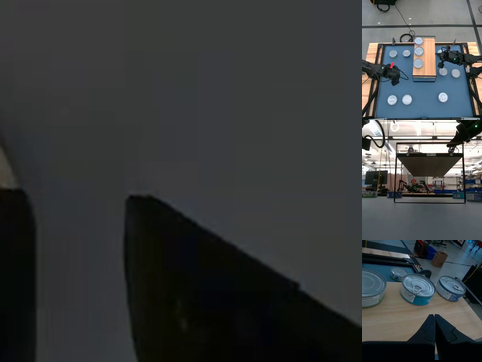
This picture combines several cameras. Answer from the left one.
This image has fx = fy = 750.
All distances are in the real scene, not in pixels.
What's the distance between pixel x=349, y=68 and pixel x=325, y=226?
=> It comes to 3.9 cm.
What's the distance between pixel x=123, y=173 and pixel x=217, y=335?
=> It comes to 11.5 cm.
What's the distance between pixel x=176, y=324 and pixel x=162, y=136?
=> It comes to 10.5 cm.
How far back from the lens is pixel x=217, y=335?
=> The camera is 7.4 cm from pixel x=217, y=335.
Let me know the depth of pixel x=349, y=68.
=> It's 18.8 cm away.
Where along the depth axis is pixel x=72, y=330, counting from the camera?
=> That's 19.3 cm.
Which has the lower depth value, pixel x=123, y=173 or pixel x=176, y=324?
=> The nearer one is pixel x=176, y=324.
What distance separates pixel x=162, y=136 from the camera?
=> I'd estimate 18.6 cm.
